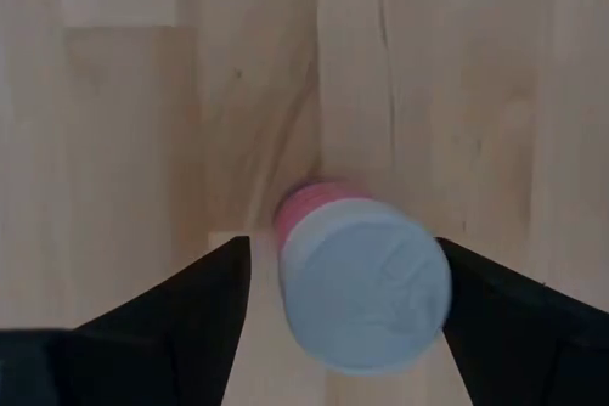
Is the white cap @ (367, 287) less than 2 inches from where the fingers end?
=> yes
